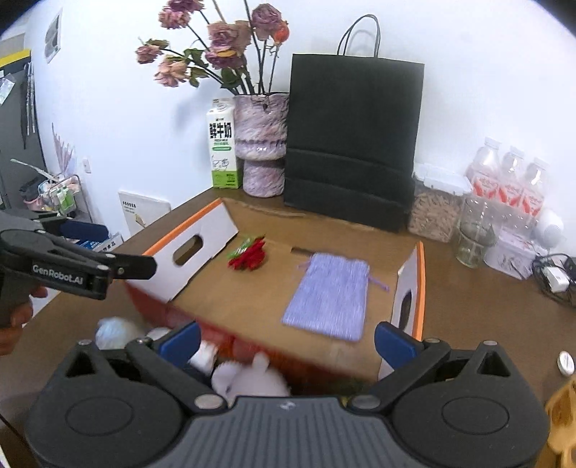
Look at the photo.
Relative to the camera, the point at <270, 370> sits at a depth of 21.8 cm.
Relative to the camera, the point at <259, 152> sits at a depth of 53.8 cm.
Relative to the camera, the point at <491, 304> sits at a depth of 33.9 cm.
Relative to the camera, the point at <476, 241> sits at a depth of 40.2 cm.
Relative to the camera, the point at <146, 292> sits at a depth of 26.2 cm.
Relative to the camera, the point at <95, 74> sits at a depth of 75.7 cm.
